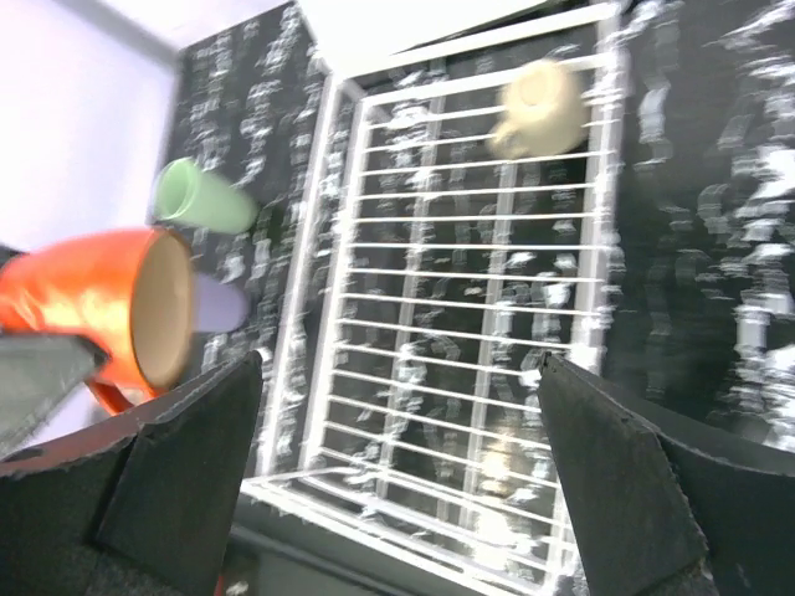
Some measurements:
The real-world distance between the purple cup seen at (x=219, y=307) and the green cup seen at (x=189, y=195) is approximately 15.1 centimeters.
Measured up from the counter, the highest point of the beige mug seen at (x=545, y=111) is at 9.9 centimeters.
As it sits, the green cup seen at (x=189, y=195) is 10.5 centimeters tall.
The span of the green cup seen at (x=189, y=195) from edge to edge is 6.8 centimeters.
